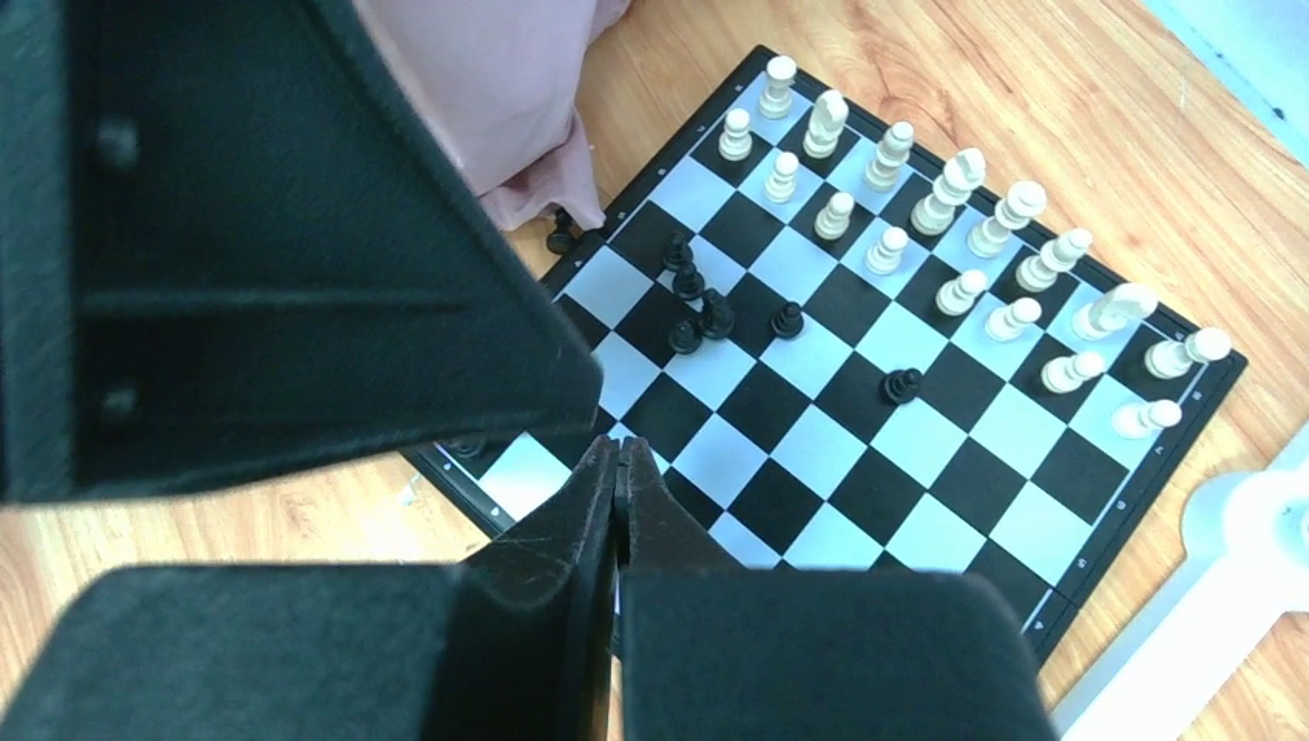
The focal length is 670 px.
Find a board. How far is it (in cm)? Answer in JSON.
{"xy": [984, 482], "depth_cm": 29.4}
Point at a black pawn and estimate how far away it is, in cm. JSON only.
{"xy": [902, 382], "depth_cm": 29.2}
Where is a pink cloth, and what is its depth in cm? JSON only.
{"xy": [483, 54], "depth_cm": 26.8}
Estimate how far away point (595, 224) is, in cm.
33.0
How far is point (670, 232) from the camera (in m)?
0.334
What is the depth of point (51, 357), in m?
0.065
